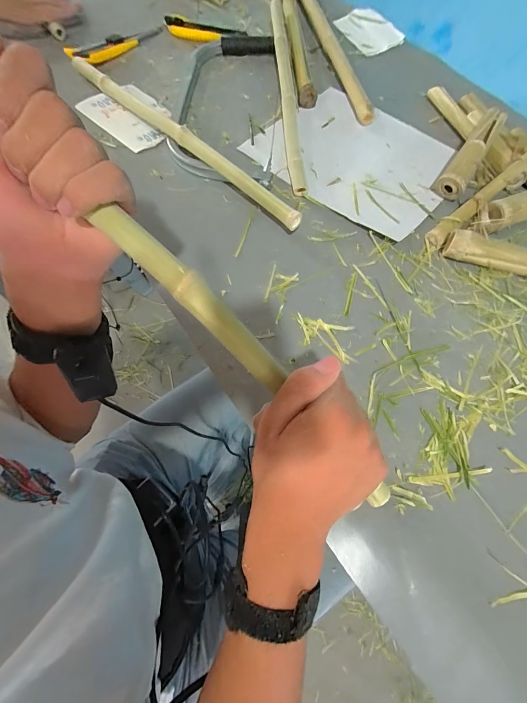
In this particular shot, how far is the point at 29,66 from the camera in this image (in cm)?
17.6

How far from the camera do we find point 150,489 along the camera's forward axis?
0.408 m

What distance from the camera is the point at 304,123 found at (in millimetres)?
483

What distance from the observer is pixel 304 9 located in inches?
22.36

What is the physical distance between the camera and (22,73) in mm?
174

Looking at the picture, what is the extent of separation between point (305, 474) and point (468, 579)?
17.5 centimetres

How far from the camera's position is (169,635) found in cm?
32.3

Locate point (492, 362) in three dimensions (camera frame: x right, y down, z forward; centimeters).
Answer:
(24.7, 1.2, 31.2)

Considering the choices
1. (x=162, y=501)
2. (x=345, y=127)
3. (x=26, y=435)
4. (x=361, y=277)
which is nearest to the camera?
(x=26, y=435)

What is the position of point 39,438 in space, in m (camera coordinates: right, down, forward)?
(-0.215, 0.085, 0.320)

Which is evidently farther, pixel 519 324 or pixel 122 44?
pixel 122 44

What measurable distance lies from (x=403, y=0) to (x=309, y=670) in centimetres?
196.6

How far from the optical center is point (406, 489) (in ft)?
0.859

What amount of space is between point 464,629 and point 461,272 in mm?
347

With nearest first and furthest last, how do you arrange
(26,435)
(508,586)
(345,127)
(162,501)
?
(508,586)
(26,435)
(162,501)
(345,127)

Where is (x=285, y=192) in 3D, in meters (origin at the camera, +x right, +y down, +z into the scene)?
(0.032, -0.212, 0.413)

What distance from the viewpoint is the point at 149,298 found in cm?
127.7

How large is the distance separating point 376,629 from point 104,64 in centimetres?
146.0

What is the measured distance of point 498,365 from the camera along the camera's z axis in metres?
0.309

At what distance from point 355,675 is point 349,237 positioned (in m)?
1.181

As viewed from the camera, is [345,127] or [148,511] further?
[345,127]

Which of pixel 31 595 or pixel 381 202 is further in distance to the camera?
pixel 381 202

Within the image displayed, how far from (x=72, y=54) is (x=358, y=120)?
1.512 feet
